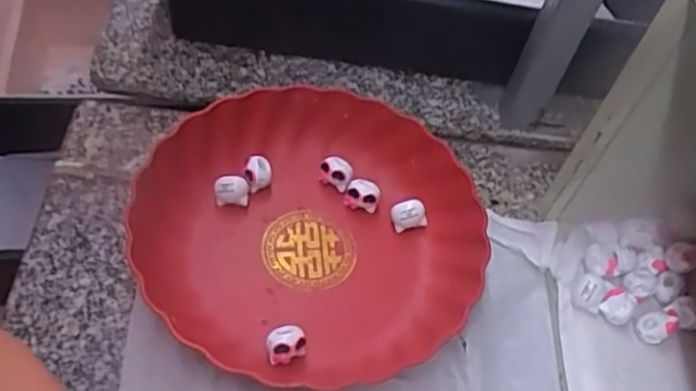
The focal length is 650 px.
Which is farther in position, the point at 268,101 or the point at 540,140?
the point at 540,140

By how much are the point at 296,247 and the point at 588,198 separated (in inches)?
8.78

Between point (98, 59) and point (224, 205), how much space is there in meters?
0.190

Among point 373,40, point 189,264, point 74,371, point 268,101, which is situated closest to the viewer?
point 74,371

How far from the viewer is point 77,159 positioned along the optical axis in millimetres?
528

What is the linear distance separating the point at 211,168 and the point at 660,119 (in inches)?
12.68

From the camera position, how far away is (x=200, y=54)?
602mm

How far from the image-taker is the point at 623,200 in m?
0.490

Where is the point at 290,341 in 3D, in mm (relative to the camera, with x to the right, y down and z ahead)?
(-38, 97, 425)

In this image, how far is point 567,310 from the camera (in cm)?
47.2

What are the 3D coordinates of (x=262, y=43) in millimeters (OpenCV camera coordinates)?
(-78, -136, 607)

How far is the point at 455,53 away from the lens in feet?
1.953

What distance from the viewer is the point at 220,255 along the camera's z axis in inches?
19.21

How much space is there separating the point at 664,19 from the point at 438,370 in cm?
25.4

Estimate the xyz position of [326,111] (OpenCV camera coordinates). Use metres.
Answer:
(-0.017, -0.067, 0.539)

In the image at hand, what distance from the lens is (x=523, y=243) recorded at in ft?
1.684

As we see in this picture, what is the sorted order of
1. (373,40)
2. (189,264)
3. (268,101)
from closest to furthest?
1. (189,264)
2. (268,101)
3. (373,40)

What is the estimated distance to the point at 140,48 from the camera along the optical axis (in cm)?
59.4

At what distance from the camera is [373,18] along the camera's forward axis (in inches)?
22.44

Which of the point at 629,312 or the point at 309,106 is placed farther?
the point at 309,106

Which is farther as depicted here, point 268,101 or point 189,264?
point 268,101

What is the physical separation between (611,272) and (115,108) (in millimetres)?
419

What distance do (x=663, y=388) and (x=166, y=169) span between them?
1.266ft
